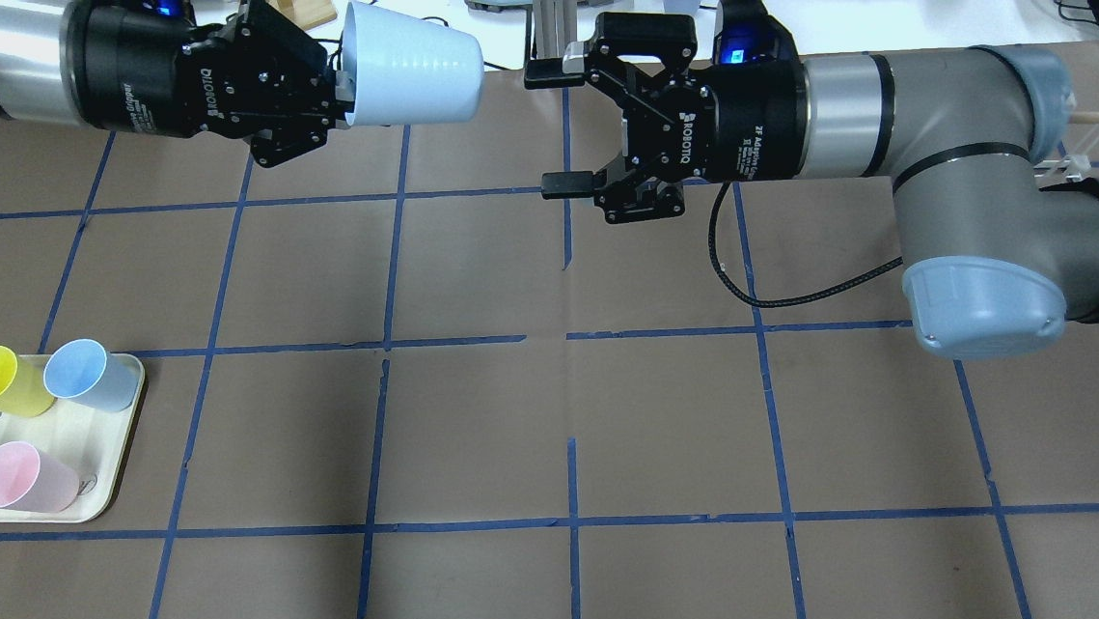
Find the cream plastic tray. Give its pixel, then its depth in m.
(88, 424), 0.867 m
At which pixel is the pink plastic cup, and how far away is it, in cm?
(9, 474), 80.1 cm
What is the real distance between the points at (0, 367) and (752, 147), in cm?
94.3
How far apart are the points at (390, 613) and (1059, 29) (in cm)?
139.9
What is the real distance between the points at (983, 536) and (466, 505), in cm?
58.7
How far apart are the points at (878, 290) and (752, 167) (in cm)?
54.6
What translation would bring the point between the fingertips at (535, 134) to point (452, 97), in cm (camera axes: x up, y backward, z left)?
2.0, 1.4, 5.5
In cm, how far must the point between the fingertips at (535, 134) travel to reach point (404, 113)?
8.8
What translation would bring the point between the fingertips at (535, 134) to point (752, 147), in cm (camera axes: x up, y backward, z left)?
-2.1, 4.3, -13.5
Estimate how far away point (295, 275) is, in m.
0.95
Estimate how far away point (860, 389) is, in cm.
83.3
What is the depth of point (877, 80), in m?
0.40
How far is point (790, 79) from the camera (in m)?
0.41
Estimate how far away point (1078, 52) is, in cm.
103.8
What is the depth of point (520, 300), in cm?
90.9
